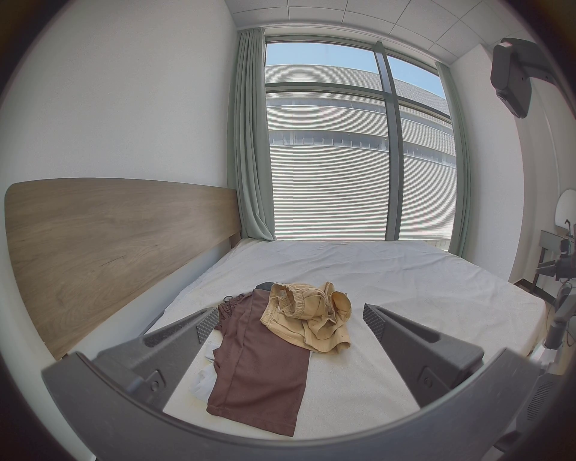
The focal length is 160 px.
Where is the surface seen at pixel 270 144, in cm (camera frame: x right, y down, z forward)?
(-16.7, -85.6, 142.4)

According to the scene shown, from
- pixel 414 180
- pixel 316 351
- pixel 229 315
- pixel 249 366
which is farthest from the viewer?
pixel 414 180

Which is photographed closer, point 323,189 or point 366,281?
point 366,281

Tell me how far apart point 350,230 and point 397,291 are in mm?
1052

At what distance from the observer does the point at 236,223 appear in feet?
4.559

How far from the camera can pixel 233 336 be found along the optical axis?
0.353 m

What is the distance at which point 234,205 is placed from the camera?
1.344 metres

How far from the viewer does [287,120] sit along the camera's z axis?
1.386 metres

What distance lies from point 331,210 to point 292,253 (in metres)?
0.702

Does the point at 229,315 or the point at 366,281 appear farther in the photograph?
the point at 366,281

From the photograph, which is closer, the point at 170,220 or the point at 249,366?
the point at 249,366

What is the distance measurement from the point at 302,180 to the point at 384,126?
118.6 centimetres

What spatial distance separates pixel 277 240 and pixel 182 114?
1.214 m

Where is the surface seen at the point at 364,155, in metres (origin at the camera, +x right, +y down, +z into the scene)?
(0.815, -0.796, 1.453)

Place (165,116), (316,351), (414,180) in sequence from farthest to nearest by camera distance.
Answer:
1. (414,180)
2. (165,116)
3. (316,351)

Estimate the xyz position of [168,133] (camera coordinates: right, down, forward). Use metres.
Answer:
(-0.567, -0.464, 0.552)

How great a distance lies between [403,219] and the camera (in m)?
1.458

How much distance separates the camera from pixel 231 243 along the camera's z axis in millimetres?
1332

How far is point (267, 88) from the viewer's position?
50.99 inches

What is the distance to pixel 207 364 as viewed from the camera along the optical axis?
10.91 inches

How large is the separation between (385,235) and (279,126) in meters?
1.659

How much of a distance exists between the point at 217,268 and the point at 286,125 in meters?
1.452

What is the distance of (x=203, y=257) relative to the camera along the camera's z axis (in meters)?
0.858
